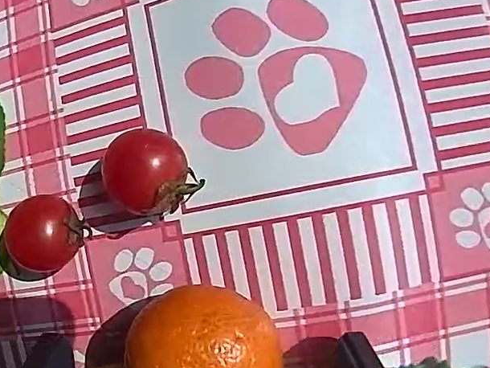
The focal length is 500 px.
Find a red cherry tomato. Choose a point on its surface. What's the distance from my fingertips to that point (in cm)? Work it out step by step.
Where the fingertips would meet: at (204, 352), depth ~ 12.9 cm
Red cherry tomato: at (143, 166), depth ~ 12.1 cm
Forward = object depth - fingertip depth = 12.1 - 12.9 = -0.8 cm
Right of the fingertips ~ -1.5 cm
Down from the fingertips ~ -4.9 cm
Distance = sqrt(forward**2 + right**2 + down**2) = sqrt((-0.8)**2 + (-1.5)**2 + (-4.9)**2) = 5.2 cm
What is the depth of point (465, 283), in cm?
12.0
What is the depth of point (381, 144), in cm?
12.4
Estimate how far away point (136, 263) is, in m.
0.142
